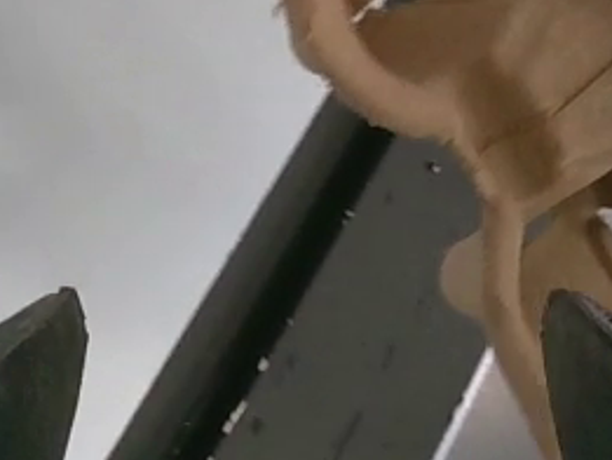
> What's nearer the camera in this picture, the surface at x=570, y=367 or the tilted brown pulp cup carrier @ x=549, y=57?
Going with the surface at x=570, y=367.
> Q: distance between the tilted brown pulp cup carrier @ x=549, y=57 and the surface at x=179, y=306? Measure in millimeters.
Roughly 229 millimeters.
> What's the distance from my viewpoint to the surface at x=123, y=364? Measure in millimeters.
About 358 millimeters from the camera.
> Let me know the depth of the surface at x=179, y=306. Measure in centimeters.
Approximately 37.1 centimeters.
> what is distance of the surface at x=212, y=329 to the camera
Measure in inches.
I'd say 15.0 inches.
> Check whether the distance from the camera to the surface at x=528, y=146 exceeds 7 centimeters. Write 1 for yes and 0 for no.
1
